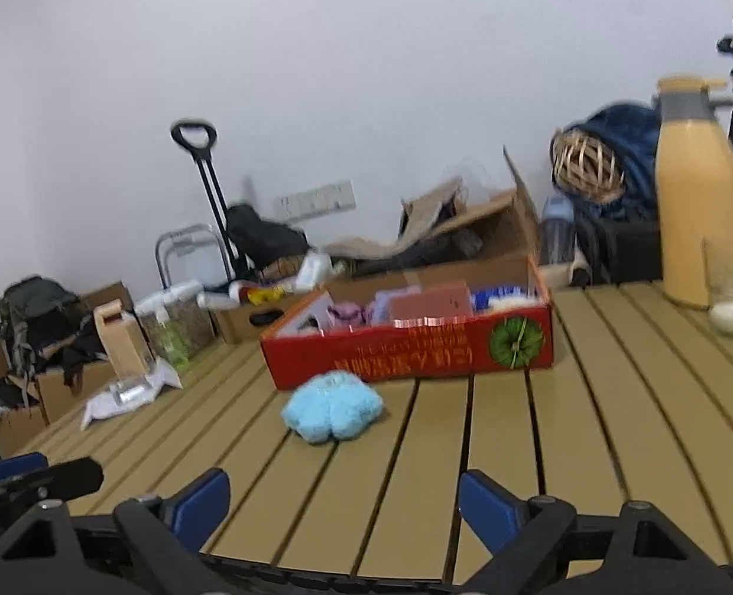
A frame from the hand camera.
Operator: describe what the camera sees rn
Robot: A gripper with blue pads faces a slatted table holding a fluffy item, an open carton full of odds and ends and a tall jug, with cardboard boxes, bags and other clutter along a pale wall.
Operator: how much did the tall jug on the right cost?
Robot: I can't tell the jug's price from the photo.
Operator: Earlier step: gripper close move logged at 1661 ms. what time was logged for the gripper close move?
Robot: The gripper close move was logged at 1661 ms.
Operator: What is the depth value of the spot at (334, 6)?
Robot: roughly 1.117 m
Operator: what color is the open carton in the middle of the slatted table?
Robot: The carton is mostly red on the outside.
